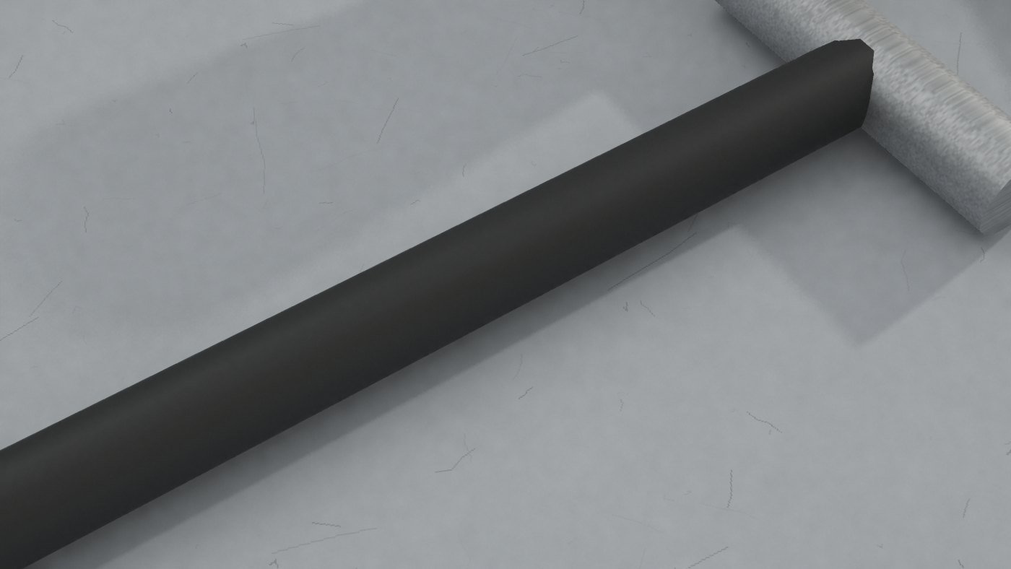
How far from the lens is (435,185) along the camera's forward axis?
351mm

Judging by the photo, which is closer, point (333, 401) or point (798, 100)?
point (333, 401)

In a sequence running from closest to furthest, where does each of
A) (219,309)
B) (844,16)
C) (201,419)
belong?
(201,419) < (219,309) < (844,16)

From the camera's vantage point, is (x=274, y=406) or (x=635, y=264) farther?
(x=635, y=264)

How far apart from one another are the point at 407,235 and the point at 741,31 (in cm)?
12.5

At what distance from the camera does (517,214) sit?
310mm

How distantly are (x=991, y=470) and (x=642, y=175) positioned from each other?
107 mm

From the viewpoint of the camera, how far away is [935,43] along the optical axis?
0.385 m

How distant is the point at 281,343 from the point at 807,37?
171 mm

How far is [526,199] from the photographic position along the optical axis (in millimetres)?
315

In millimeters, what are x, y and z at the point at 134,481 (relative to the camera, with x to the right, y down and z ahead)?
(-79, 42, 275)

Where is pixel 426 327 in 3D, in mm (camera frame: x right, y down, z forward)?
(-18, 10, 298)

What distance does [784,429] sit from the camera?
0.303 meters

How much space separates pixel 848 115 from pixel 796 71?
0.060 ft

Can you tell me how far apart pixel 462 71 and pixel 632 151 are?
77mm

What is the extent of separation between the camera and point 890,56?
13.51 inches

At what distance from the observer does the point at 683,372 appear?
1.027 feet

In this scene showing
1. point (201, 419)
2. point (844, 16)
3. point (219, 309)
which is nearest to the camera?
point (201, 419)

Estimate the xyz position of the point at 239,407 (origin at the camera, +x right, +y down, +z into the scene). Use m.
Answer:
(-0.058, 0.027, 0.282)

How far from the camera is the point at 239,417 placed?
0.926ft

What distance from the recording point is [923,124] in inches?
13.15

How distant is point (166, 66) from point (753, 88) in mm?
170
